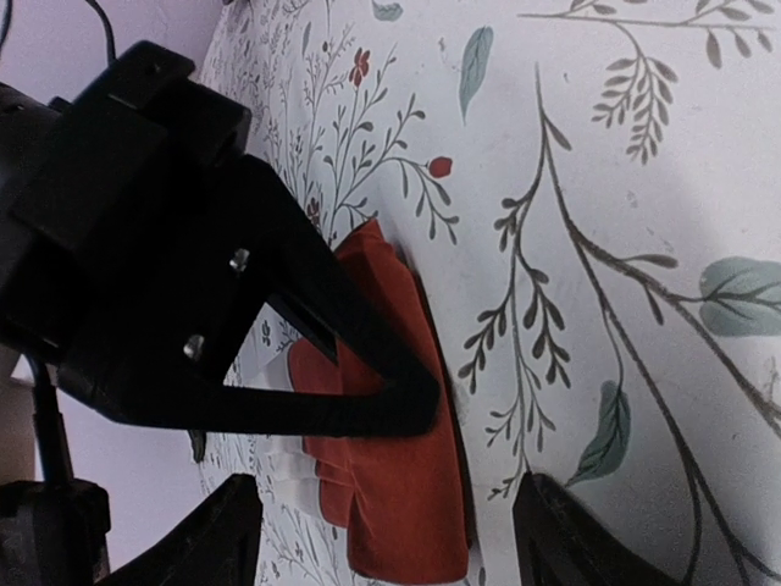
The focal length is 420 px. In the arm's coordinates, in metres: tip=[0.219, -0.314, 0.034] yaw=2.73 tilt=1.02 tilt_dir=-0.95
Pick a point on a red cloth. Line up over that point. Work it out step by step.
Red cloth: pixel (392, 488)
Spot straight below the gripper: (440, 479)
Error right in the picture ≈ -0.008 m
Error up in the picture ≈ -0.004 m
Picture right, in the arm's axes = (cos(yaw), sin(yaw)) = (cos(2.73), sin(2.73)) = (-0.916, 0.400)
Picture up, in the arm's axes = (-sin(yaw), cos(yaw)) = (-0.400, -0.916)
Move = error right * picture right + error up * picture up = -0.008 * (-0.916, 0.400) + (-0.004) * (-0.400, -0.916) = (0.009, 0.000) m
New position = tip + move = (0.219, -0.314) + (0.009, 0.000) = (0.228, -0.314) m
Distance to move = sqrt(0.009^2 + 0.000^2) = 0.009 m
Lined up already (within 0.02 m)? 0.009 < 0.02, so yes
